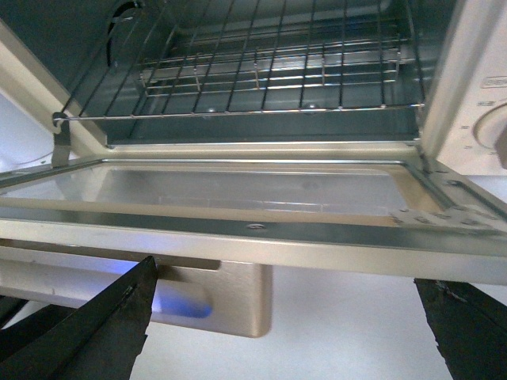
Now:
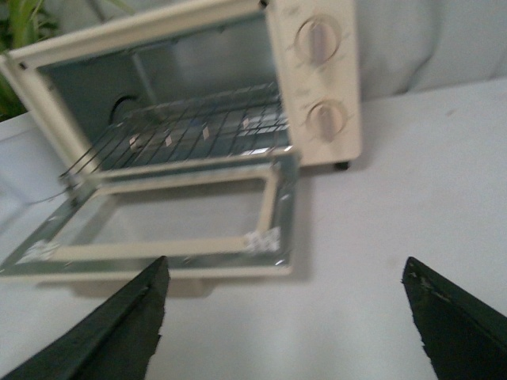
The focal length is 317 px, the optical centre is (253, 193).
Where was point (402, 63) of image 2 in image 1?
out of view
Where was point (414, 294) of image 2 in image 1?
on the gripper
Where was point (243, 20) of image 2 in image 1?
out of view
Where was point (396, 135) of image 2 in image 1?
out of view
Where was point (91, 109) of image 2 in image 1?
[76, 45]
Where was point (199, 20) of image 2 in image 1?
out of view
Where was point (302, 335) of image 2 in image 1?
out of view
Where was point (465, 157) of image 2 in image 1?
out of view
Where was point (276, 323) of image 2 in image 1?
out of view
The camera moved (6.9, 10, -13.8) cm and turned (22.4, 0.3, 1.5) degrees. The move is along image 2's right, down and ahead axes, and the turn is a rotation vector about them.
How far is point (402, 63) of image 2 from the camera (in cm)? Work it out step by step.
Match in image 1: out of view, so can't triangulate
Depth ≈ 46.7 cm
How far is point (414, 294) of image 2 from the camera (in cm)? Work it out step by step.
Match in image 1: it moves with the camera, so can't triangulate
Depth ≈ 9.2 cm
